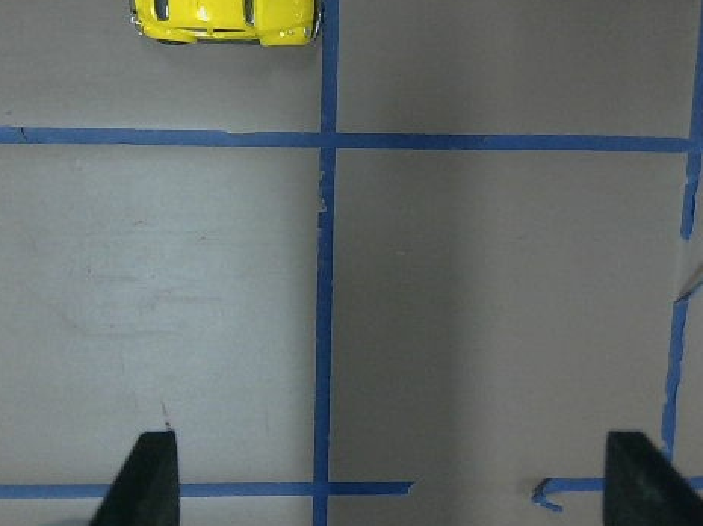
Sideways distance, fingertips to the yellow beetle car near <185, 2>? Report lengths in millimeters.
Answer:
98 mm left.
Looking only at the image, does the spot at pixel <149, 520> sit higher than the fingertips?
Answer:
No.
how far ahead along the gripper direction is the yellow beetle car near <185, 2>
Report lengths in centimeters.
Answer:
26.1 cm.
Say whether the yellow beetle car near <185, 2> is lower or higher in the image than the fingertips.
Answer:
Higher.
